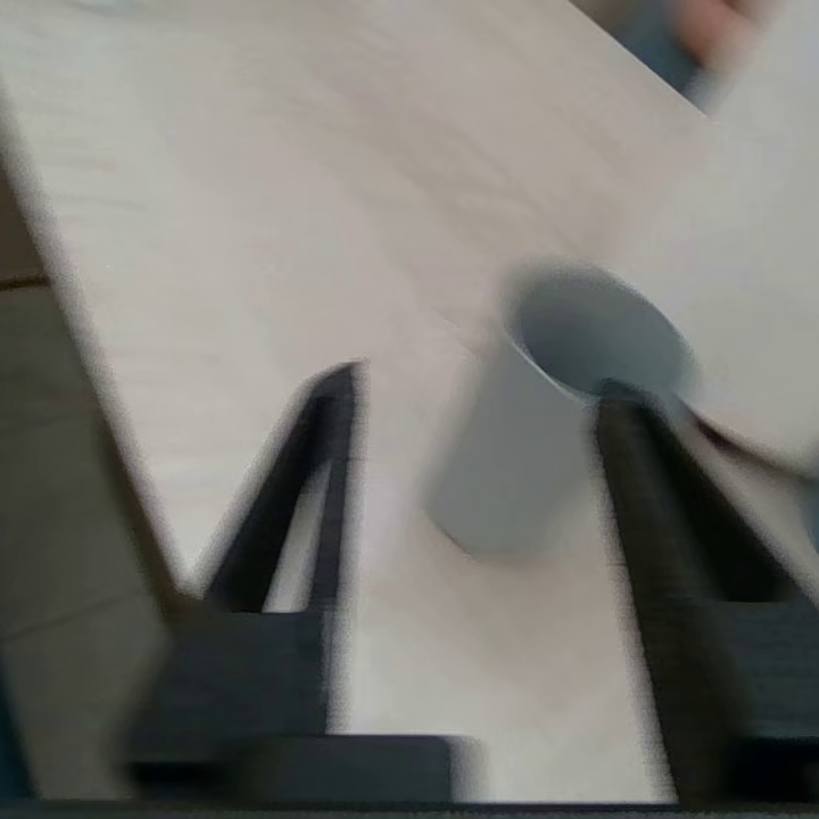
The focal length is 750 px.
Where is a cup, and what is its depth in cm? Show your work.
Pixel: (586, 337)
Endpoints: (440, 527), (633, 290)
Size in the image = √((633 - 440)² + (527 - 290)²) = 306 px
Physical size ≈ 13.3 cm
Depth = focal length · physical size / size in the image = 750 · 13.3 / 306 = 32.6 cm
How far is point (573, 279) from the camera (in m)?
0.30
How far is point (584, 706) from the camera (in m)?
0.31
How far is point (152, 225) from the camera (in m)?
0.43
